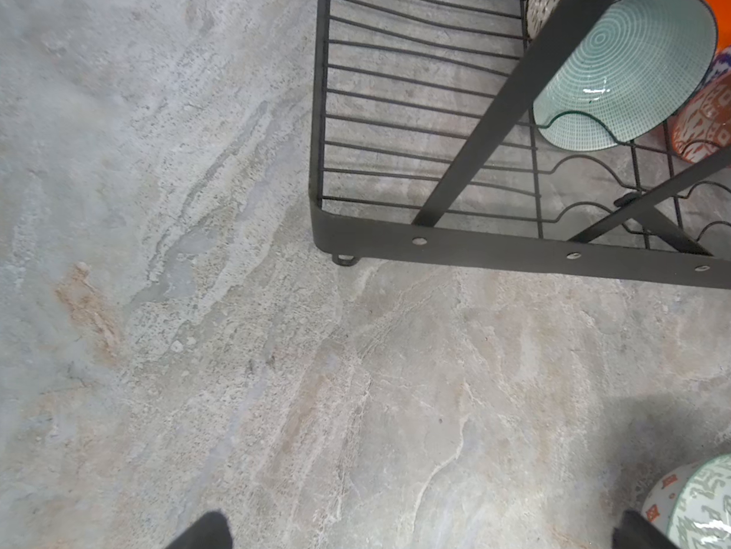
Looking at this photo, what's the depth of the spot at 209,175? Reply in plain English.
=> Measured from the camera, the spot at 209,175 is 0.272 metres away.
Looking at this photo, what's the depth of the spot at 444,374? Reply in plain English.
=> Measured from the camera, the spot at 444,374 is 0.254 metres away.
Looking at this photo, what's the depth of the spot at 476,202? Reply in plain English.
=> Measured from the camera, the spot at 476,202 is 0.289 metres away.
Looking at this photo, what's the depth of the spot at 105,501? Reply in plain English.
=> Measured from the camera, the spot at 105,501 is 0.218 metres away.
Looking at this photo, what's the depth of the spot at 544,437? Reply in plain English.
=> Measured from the camera, the spot at 544,437 is 0.250 metres away.
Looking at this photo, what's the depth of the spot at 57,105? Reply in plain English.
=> Measured from the camera, the spot at 57,105 is 0.272 metres away.
